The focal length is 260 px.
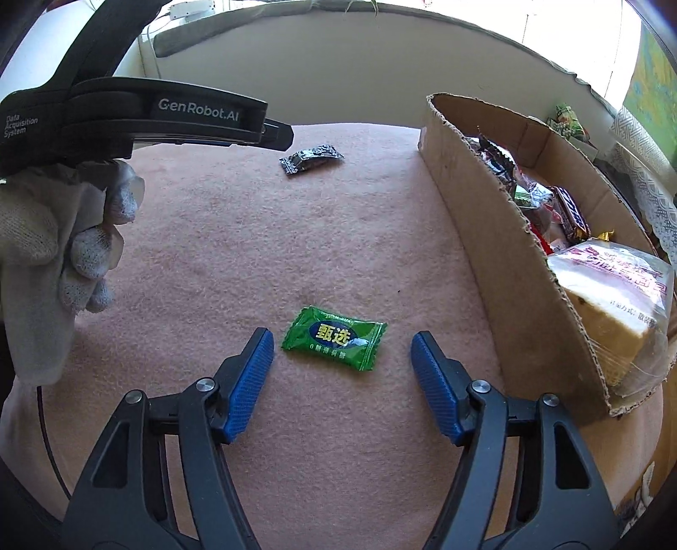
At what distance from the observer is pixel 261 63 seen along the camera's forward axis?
18.02 inches

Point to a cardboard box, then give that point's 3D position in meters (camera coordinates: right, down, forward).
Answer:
(487, 220), at (0.075, -0.023, 0.116)

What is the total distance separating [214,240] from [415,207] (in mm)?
144

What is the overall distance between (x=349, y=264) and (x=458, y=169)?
3.55 inches

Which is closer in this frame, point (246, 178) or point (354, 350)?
point (354, 350)

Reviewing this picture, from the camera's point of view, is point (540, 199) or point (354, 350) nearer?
point (354, 350)

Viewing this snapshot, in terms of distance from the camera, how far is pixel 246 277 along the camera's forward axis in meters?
0.144

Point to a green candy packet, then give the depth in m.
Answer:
[334, 339], 0.117 m

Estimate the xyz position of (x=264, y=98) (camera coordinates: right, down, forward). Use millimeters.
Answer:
(-189, -421, 535)

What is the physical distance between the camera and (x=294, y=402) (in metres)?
0.104

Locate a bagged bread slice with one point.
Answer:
(614,292)

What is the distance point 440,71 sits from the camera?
48.1cm

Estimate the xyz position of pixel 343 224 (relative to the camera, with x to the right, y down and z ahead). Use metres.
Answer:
(0.002, -0.028, 0.169)

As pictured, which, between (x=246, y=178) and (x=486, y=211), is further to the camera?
(x=246, y=178)

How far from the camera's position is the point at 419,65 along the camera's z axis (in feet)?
1.558

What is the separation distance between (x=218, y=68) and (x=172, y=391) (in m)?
0.682

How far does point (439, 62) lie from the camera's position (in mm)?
462

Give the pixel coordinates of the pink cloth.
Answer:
[254,254]

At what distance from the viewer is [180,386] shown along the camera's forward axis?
0.103 meters

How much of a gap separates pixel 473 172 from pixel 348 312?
0.330 feet

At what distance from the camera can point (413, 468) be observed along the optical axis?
0.084 metres
